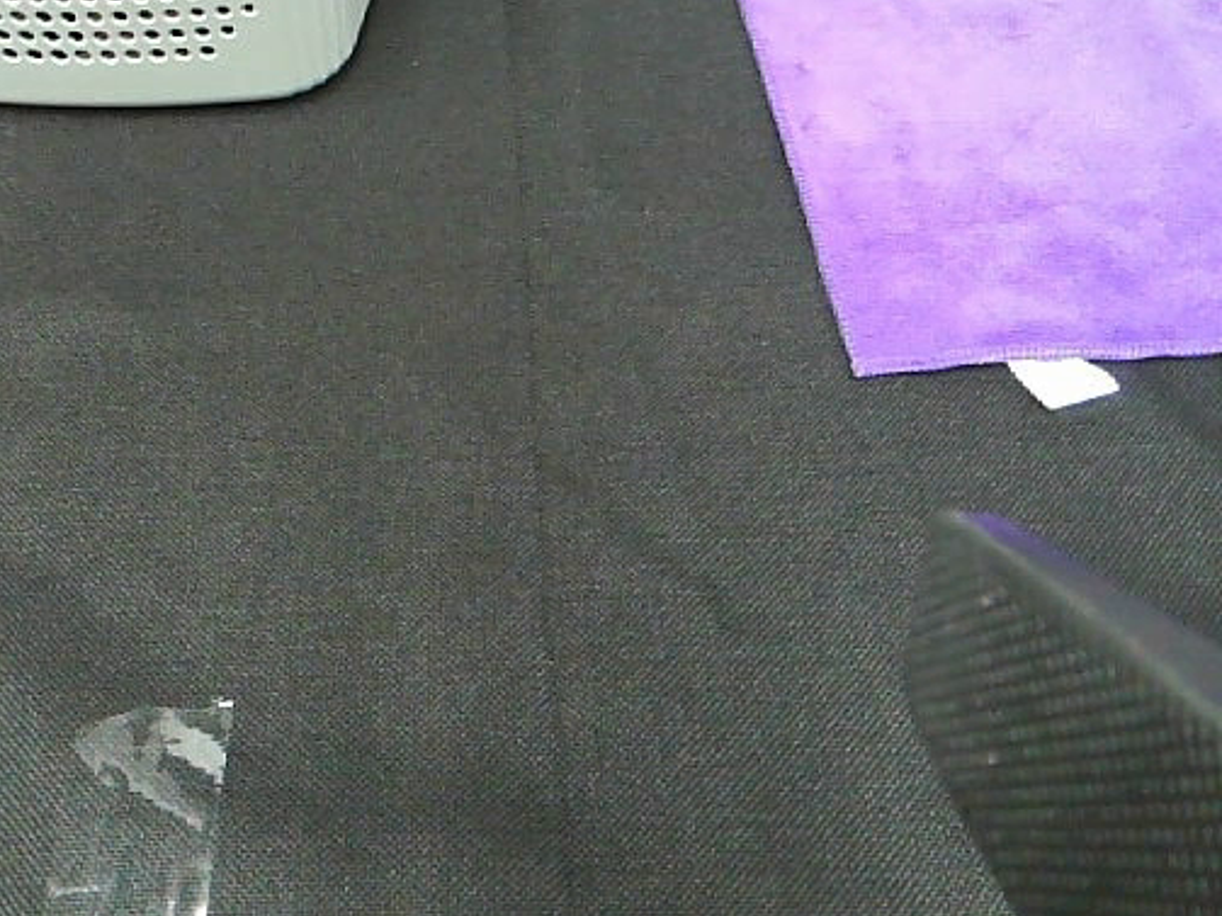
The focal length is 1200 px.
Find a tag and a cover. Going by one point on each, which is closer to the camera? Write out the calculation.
Tag: at (1065, 385), depth: about 41.5 cm
Cover: at (156, 795), depth: about 33.0 cm
Depths: 33.0 < 41.5
Closer: cover
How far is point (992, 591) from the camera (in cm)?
10.7
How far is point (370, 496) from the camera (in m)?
0.39
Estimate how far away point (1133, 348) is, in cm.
42.4
